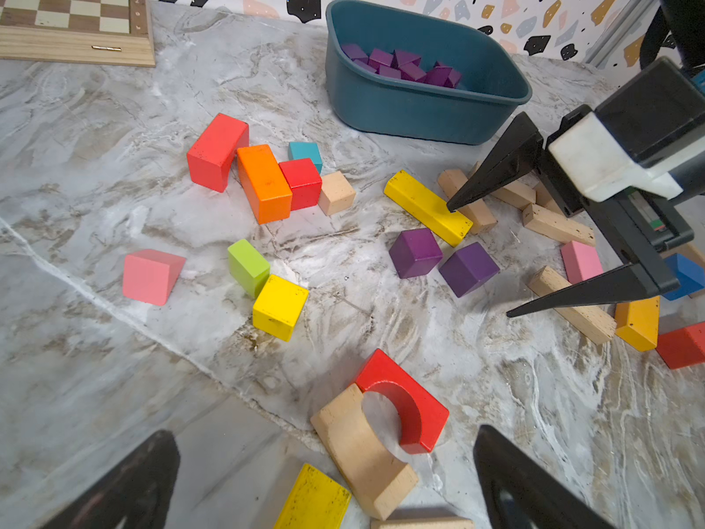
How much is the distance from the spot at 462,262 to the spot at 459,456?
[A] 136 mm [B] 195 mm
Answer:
[A] 136 mm
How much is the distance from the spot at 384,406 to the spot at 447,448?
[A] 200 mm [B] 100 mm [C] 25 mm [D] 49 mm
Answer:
[D] 49 mm
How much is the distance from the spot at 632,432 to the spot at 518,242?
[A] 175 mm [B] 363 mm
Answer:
[A] 175 mm
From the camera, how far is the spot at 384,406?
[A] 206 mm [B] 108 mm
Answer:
[A] 206 mm
